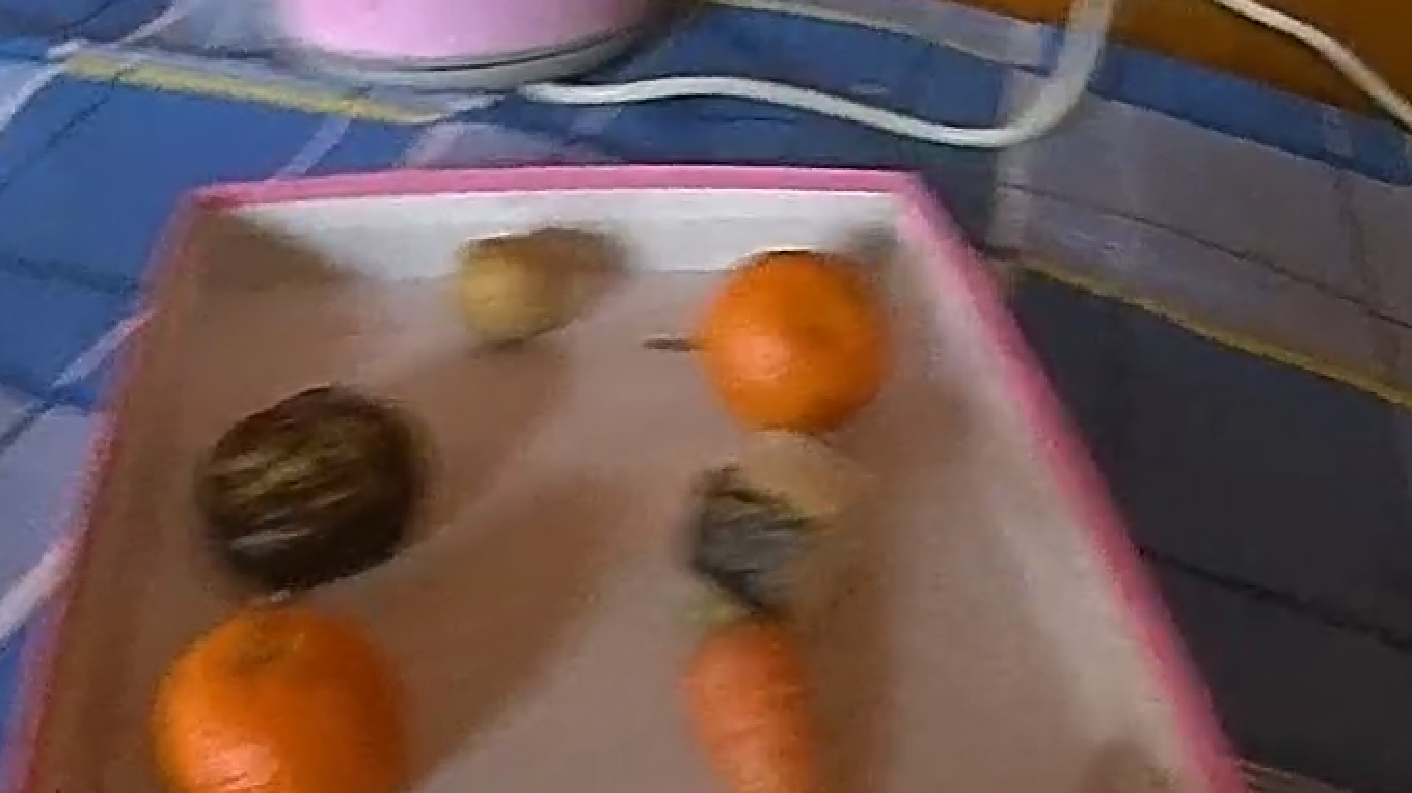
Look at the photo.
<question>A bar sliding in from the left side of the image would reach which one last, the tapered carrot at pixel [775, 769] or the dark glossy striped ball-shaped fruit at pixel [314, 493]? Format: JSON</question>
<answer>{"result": "the tapered carrot"}</answer>
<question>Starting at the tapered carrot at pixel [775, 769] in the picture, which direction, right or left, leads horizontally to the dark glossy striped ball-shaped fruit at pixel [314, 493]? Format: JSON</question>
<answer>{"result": "left"}</answer>
